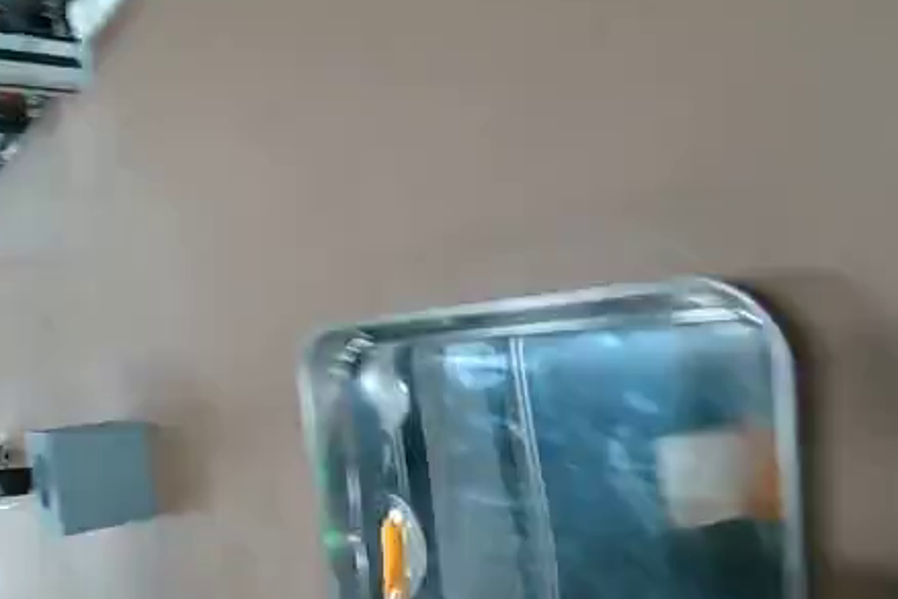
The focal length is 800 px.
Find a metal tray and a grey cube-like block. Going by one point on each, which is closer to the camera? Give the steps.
Metal tray: at (587, 456), depth ≈ 29.8 cm
Grey cube-like block: at (91, 466), depth ≈ 67.9 cm
Depths: 29.8 < 67.9
Answer: metal tray
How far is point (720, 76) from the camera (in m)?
0.241
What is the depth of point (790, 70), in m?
0.224
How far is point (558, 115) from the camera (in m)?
0.294
